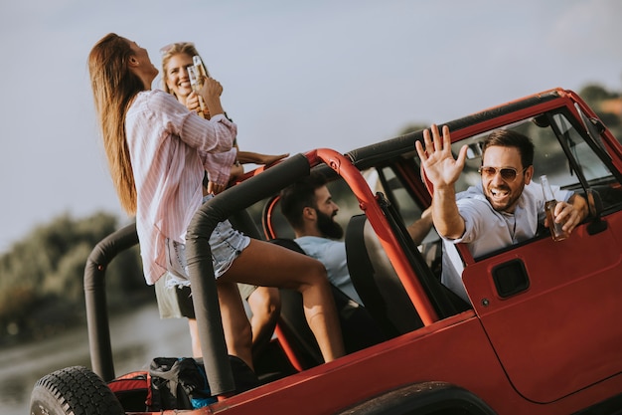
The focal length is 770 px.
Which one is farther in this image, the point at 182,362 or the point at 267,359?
the point at 267,359

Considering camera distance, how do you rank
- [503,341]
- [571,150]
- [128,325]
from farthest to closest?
1. [128,325]
2. [571,150]
3. [503,341]

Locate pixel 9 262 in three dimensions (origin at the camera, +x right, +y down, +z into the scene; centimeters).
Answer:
(-508, 92, 1302)

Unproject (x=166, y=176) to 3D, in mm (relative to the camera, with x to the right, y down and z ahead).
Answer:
(-555, -118, 2963)

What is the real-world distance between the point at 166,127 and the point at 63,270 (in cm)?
1029

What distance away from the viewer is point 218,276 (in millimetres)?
2896

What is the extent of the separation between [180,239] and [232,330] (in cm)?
49

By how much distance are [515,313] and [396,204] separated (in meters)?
1.58

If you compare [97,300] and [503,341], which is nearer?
[503,341]

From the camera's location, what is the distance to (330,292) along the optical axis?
3.17 m

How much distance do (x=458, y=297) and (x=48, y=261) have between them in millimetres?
10981

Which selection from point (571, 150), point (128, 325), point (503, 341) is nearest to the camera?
point (503, 341)

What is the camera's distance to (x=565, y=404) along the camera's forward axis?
9.76ft

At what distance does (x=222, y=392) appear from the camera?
2553 mm

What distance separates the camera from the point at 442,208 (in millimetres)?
2766

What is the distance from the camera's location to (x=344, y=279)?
3.83 meters

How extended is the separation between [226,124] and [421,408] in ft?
4.36

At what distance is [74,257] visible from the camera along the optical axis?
41.7ft

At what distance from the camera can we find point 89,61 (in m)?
3.20

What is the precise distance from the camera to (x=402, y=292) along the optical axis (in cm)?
301

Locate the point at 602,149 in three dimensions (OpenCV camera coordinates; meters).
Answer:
(1.26, -0.25, 3.32)

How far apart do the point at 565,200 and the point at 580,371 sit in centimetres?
71

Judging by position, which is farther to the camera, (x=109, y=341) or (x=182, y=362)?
(x=109, y=341)
